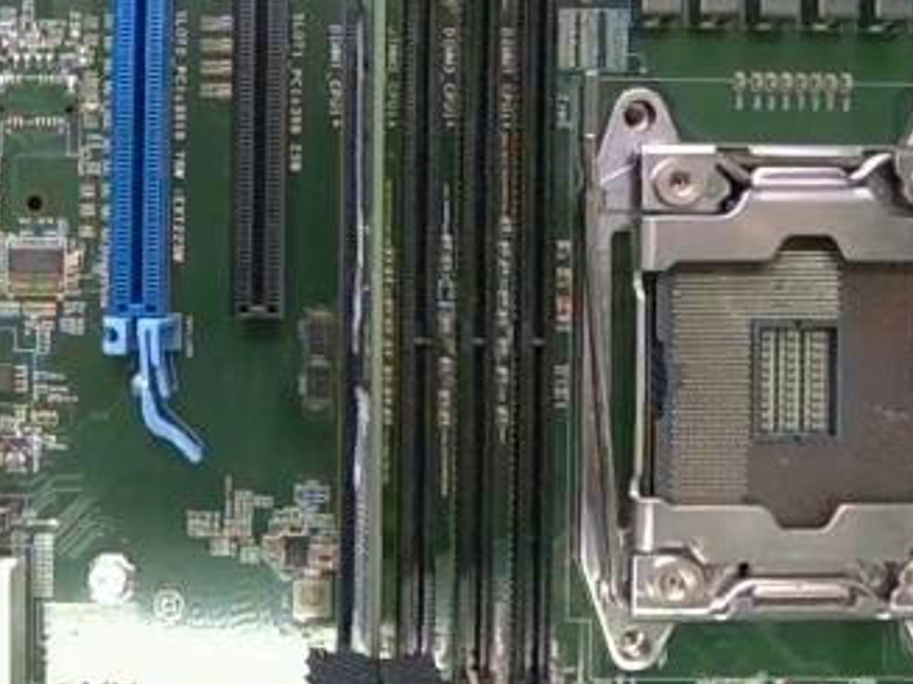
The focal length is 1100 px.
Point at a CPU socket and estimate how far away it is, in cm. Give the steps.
Position in the image: (805, 448)
Opposite edges: (809, 146), (809, 618)
Span in the image = 618 − 146 = 472 px
Real span ≈ 8.4 cm
Depth = focal length × real span / span in the image = 1100 × 8.4 / 472 = 19.6 cm
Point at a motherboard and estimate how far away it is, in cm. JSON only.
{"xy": [216, 143], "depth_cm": 19.7}
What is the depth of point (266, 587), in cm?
19.6
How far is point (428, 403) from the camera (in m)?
0.194
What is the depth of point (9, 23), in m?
0.196
